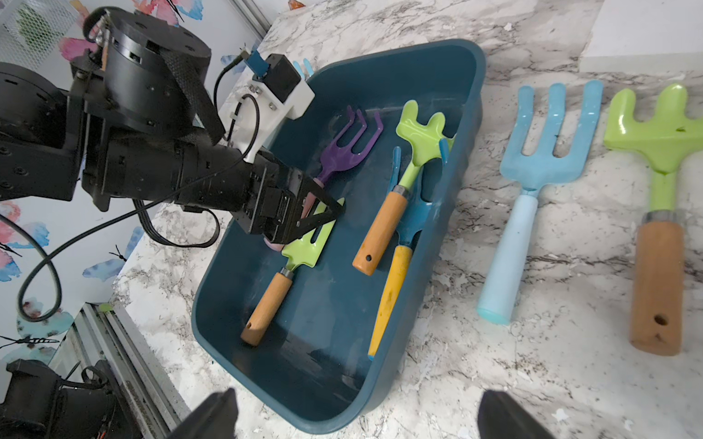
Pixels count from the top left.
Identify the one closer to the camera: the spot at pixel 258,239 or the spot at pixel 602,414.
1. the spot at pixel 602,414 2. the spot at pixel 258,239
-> 1.
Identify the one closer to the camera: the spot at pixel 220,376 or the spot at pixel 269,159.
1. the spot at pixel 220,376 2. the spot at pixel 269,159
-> 2.
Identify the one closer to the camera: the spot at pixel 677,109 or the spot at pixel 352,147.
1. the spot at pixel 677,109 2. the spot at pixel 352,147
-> 1.
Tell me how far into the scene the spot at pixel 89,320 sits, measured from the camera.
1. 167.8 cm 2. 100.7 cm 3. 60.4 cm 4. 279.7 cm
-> 3.
